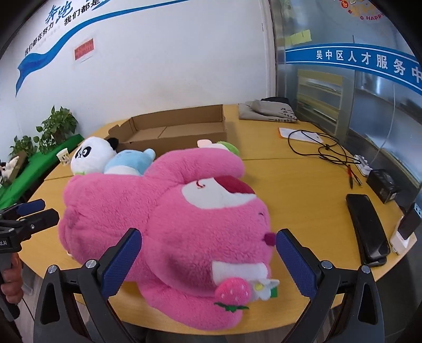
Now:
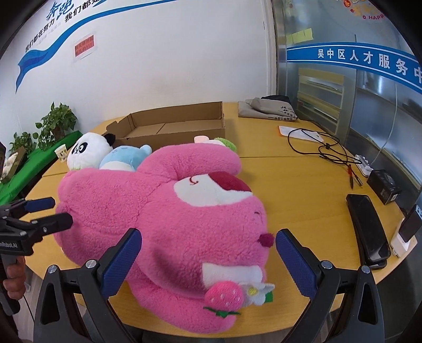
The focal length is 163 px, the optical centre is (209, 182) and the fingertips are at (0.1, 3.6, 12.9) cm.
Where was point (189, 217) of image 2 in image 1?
[198, 219]
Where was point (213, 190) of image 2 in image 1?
[219, 193]
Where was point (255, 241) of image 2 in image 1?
[260, 240]
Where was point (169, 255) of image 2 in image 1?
[181, 255]
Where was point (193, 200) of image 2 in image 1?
[201, 203]
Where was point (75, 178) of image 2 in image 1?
[82, 183]
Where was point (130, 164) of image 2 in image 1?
[135, 168]
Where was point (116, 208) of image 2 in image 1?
[126, 211]
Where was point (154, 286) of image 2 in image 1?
[163, 286]
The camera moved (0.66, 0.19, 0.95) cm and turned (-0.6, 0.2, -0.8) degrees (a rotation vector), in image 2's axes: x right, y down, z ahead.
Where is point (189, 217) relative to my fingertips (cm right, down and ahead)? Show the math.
Match in image 1: (198, 219)
Lens distortion: small
Without the rotation = (198, 219) rotated by (0.6, -0.2, 0.8) degrees = (197, 217)
Parallax in x = 197 - 189 = 8 px, too small to triangulate
Depth ≈ 12.8 cm
Right of the camera = (x - centre x) * depth / focal length = (189 - 209) * 12.8 / 163 = -1.6 cm
Down from the camera = (y - centre y) * depth / focal length = (217 - 182) * 12.8 / 163 = 2.7 cm
From the fingertips = (right, down, depth) - fingertips = (-1.6, 2.7, 12.8) - (0.1, 3.6, 12.9) = (-1.7, -0.9, -0.1) cm
Is that point where the fingertips would close? yes
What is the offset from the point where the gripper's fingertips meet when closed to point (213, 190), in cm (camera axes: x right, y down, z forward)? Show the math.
Match in image 1: (219, 193)
Lens distortion: small
Without the rotation = (219, 193) rotated by (0.6, -0.2, 0.8) degrees = (218, 191)
Parallax in x = 218 - 213 = 5 px, too small to triangulate
Depth ≈ 14.6 cm
Right of the camera = (x - centre x) * depth / focal length = (213 - 209) * 14.6 / 163 = 0.4 cm
Down from the camera = (y - centre y) * depth / focal length = (190 - 182) * 14.6 / 163 = 0.7 cm
From the fingertips = (right, down, depth) - fingertips = (0.4, 0.7, 14.6) - (0.1, 3.6, 12.9) = (0.3, -2.9, 1.7) cm
Is that point where the fingertips would close? no
